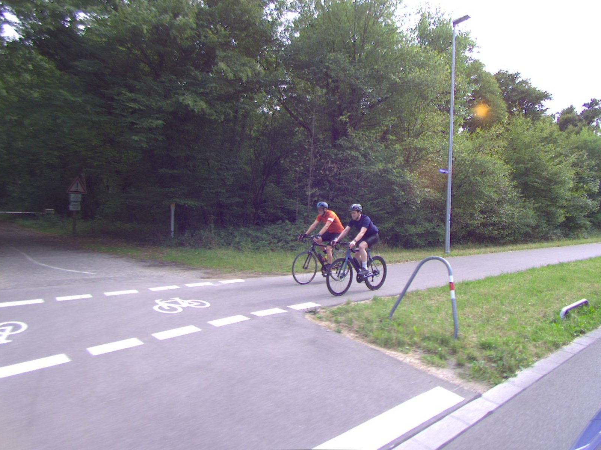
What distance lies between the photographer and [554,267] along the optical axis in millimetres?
11063

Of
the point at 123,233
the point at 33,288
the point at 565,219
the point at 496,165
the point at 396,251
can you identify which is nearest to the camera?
the point at 33,288

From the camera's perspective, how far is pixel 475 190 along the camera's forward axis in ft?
54.4

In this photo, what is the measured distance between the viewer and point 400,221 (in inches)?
601

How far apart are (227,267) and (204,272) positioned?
0.81 metres

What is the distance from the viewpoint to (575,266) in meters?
11.6

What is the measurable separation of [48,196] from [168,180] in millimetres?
22590

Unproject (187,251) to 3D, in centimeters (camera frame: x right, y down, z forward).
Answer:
(-376, 83, 1262)

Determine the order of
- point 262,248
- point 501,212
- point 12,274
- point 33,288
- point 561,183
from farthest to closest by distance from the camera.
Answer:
point 561,183 > point 501,212 > point 262,248 > point 12,274 > point 33,288

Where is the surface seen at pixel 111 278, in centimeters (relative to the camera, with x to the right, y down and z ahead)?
(-386, 105, 782)

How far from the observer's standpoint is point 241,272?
9162 millimetres

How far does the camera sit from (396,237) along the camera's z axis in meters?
17.1

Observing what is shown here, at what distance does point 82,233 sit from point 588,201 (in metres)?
33.2

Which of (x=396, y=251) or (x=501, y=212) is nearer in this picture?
(x=396, y=251)

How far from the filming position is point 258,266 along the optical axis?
32.6 ft

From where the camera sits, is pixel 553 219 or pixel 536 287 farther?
pixel 553 219

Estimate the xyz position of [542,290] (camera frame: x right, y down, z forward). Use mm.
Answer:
(5194, 1363, 7794)

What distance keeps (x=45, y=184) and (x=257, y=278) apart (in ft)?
102

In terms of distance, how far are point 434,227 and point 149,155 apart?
1283cm

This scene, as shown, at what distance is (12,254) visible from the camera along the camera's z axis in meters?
11.2

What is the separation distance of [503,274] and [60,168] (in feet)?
132

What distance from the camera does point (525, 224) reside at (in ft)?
63.8

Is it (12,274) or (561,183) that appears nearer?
(12,274)
